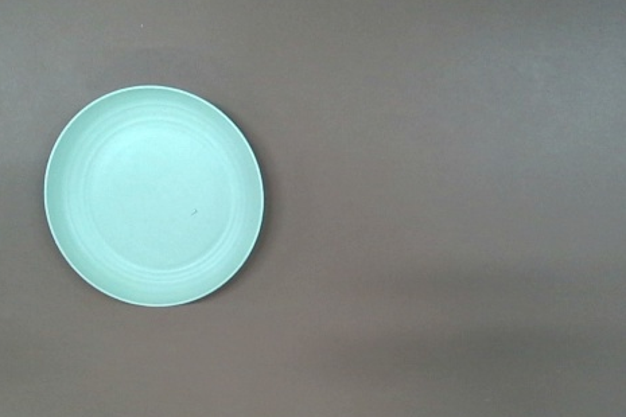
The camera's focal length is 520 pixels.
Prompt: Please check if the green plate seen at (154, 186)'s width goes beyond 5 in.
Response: Yes

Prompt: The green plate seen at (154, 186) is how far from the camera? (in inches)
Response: 21.6

